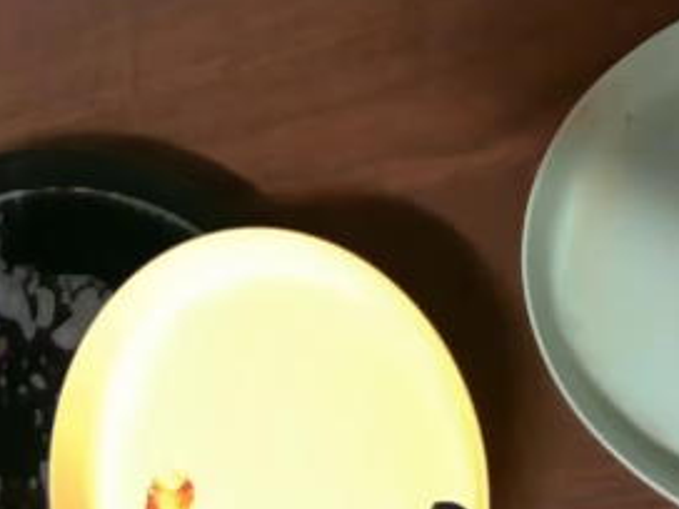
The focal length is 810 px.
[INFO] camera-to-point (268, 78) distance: 369 mm
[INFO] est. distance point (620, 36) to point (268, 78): 140 mm
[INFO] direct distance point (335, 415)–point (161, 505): 84 mm
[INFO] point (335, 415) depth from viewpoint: 304 mm
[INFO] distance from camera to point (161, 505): 321 mm
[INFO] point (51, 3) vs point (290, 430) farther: Point (51, 3)
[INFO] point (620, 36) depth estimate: 331 mm
